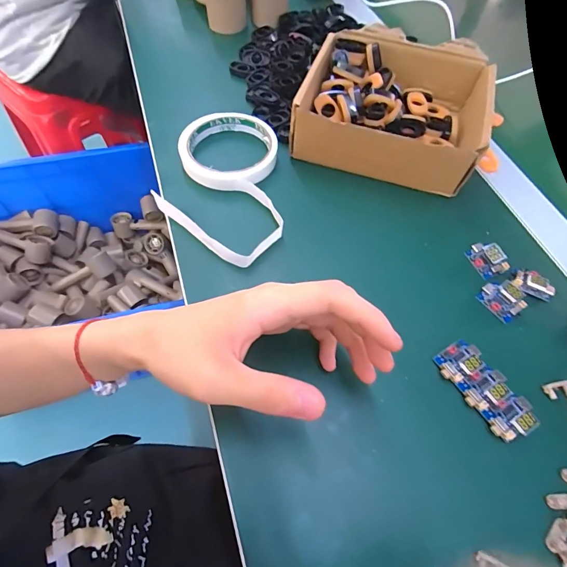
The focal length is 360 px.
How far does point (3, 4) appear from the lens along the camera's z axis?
0.66 metres

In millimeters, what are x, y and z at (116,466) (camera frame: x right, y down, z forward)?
(-158, 173, 342)

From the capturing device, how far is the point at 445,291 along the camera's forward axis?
0.29 meters

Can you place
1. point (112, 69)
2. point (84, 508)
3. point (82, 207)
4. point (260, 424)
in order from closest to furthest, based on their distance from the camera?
point (260, 424) → point (84, 508) → point (112, 69) → point (82, 207)

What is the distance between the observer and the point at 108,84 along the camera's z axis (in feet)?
2.48

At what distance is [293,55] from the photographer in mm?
427

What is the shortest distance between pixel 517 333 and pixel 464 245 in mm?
83

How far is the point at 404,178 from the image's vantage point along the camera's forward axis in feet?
1.11

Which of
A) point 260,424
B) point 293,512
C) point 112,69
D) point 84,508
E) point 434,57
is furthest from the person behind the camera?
point 112,69

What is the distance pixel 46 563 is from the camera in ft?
0.89

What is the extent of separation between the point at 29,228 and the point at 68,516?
84.8cm

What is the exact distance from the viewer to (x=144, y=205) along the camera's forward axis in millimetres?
1005

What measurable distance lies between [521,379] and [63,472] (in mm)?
395

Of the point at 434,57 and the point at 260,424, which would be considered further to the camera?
the point at 434,57

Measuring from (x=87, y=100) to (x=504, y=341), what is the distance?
3.067ft

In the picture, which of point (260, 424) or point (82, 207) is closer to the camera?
point (260, 424)

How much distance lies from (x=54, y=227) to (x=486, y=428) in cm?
104.5

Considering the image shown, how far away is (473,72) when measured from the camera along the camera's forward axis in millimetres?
367

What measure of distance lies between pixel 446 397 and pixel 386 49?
345 mm

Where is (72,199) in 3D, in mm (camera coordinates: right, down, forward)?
(-556, -223, 957)

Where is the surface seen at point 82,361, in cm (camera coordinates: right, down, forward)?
(-12.9, 5.0, 23.2)

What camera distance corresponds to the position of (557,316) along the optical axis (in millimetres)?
276

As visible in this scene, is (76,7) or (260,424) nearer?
(260,424)
